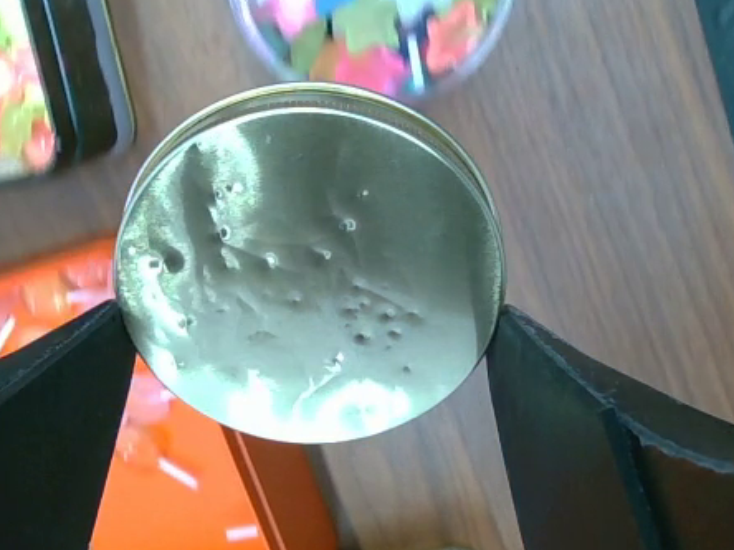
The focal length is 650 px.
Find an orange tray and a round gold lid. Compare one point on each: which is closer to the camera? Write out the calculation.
Orange tray: at (164, 517), depth ≈ 29.5 cm
Round gold lid: at (311, 265), depth ≈ 12.3 cm
Comparison: 12.3 < 29.5
Closer: round gold lid
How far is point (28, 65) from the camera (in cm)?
25.2
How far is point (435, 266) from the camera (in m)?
0.12
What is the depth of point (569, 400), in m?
0.10
